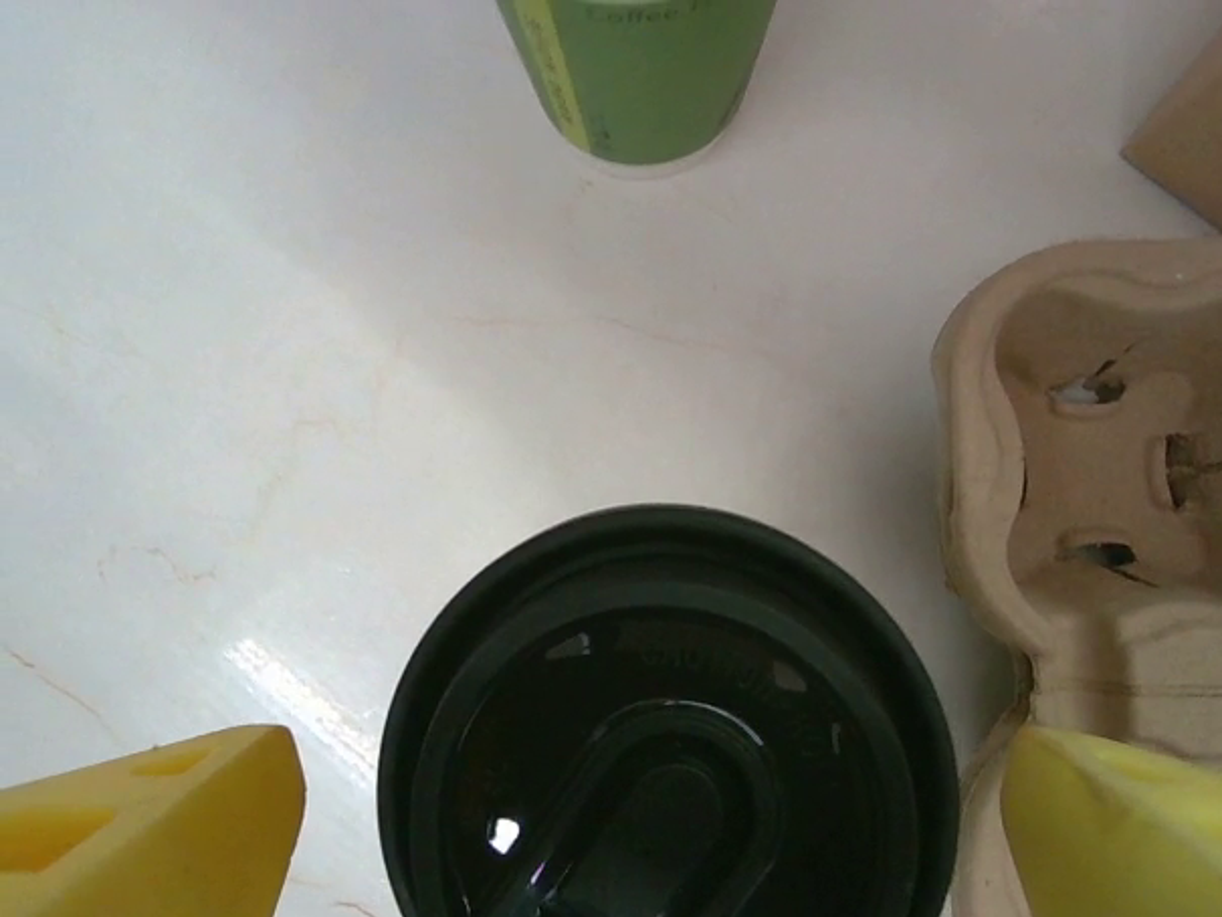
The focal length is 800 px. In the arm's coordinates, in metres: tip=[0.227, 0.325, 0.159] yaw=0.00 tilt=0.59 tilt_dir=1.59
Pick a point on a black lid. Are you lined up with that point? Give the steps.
Black lid: at (667, 750)
Where the gripper would land: (654, 740)
Offset right in the image ≈ 0.002 m
Offset up in the image ≈ -0.001 m
Image right, in the arm's axes = (cos(yaw), sin(yaw)) = (cos(0.00), sin(0.00)) = (1.000, 0.000)
Image up, in the arm's axes = (-sin(yaw), cos(yaw)) = (0.000, 1.000)
Move = offset right × image right + offset up × image up = 0.002 × (1.000, 0.000) + (-0.001) × (0.000, 1.000) = (0.002, -0.001) m
Goal = tip + move = (0.227, 0.325) + (0.002, -0.001) = (0.229, 0.324) m
Distance to move = √(0.002² + (-0.001)²) = 0.002 m
Lined up (within 0.02 m)? 0.002 < 0.02, so yes
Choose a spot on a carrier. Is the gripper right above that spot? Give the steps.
Carrier: at (1132, 465)
Where the gripper would land: (654, 740)
Offset right in the image ≈ 0.136 m
Offset up in the image ≈ 0.056 m
Image right, in the arm's axes = (cos(yaw), sin(yaw)) = (cos(0.00), sin(0.00)) = (1.000, 0.000)
Image up, in the arm's axes = (-sin(yaw), cos(yaw)) = (0.000, 1.000)
Move = offset right × image right + offset up × image up = 0.136 × (1.000, 0.000) + 0.056 × (0.000, 1.000) = (0.136, 0.056) m
Goal = tip + move = (0.227, 0.325) + (0.136, 0.056) = (0.363, 0.381) m
Distance to move = √(0.136² + 0.056²) = 0.147 m
Lined up (within 0.02 m)? 0.147 ≥ 0.02, so no
